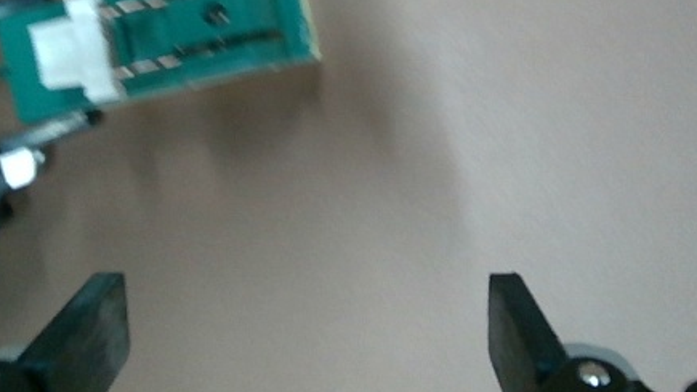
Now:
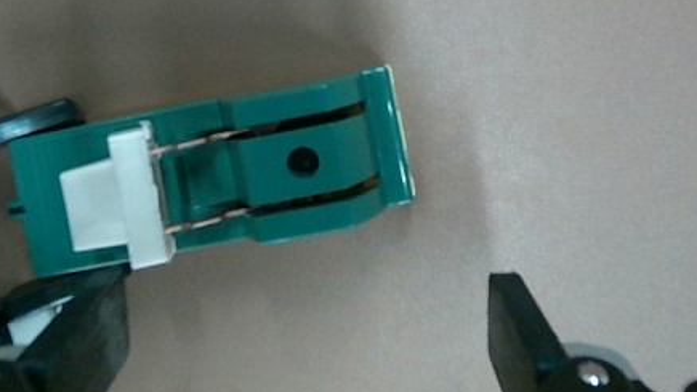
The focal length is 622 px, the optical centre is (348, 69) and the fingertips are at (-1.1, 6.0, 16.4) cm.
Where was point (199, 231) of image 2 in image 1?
[141, 78]
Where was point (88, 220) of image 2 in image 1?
[54, 66]
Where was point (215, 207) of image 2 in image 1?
[153, 57]
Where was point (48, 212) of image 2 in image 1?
[27, 70]
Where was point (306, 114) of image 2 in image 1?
out of view
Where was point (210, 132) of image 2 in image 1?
out of view
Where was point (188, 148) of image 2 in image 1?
[131, 11]
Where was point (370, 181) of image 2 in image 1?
[273, 34]
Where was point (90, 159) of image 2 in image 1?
[52, 17]
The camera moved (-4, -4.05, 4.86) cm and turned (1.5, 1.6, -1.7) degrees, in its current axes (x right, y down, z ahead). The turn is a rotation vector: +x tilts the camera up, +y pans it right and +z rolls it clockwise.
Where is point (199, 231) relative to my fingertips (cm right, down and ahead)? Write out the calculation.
In image 1: (141, 78)
Lens distortion: small
With the camera's turn undone = (141, 78) rotated by (-1.5, -1.6, 1.7) degrees = (121, 88)
Shift in y = 88 - 231 = -143 px
Pixels from centre = 88 - 69 = 19 px
Depth = (focal length * move down - pixels from centre * move ahead) / shift = (622 * (-4.05) - 19 * 4.86) / (-143) = (-2519.1 - 92.34) / (-143) = -2611.44 / (-143) = 18.3 cm
Right of the camera = (x - centre x) * depth / focal length = (199 - 348) * 18.3 / 622 = -4.4 cm
Down from the camera = (y - centre y) * depth / focal length = (231 - 69) * 18.3 / 622 = 4.8 cm
From the fingertips = (right, down, depth) - fingertips = (-4.4, 4.8, 18.3) - (-1.1, 6.0, 16.4) = (-3.3, -1.2, 1.9) cm
If I closed now, would that point be between the fingertips? no
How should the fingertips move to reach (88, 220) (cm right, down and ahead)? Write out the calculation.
In image 1: (54, 66)
Lens distortion: small
With the camera's turn undone = (54, 66) rotated by (-1.5, -1.6, 1.7) degrees = (32, 73)
Shift in y = 73 - 220 = -147 px
Pixels from centre = 73 - 69 = 4 px
Depth = (focal length * move down - pixels from centre * move ahead) / shift = (622 * (-4.05) - 4 * 4.86) / (-147) = (-2519.1 - 19.44) / (-147) = -2538.54 / (-147) = 17.3 cm
Right of the camera = (x - centre x) * depth / focal length = (88 - 348) * 17.3 / 622 = -7.2 cm
Down from the camera = (y - centre y) * depth / focal length = (220 - 69) * 17.3 / 622 = 4.2 cm
From the fingertips = (right, down, depth) - fingertips = (-7.2, 4.2, 17.3) - (-1.1, 6.0, 16.4) = (-6.1, -1.8, 0.9) cm
If I closed now, would that point be between the fingertips? no
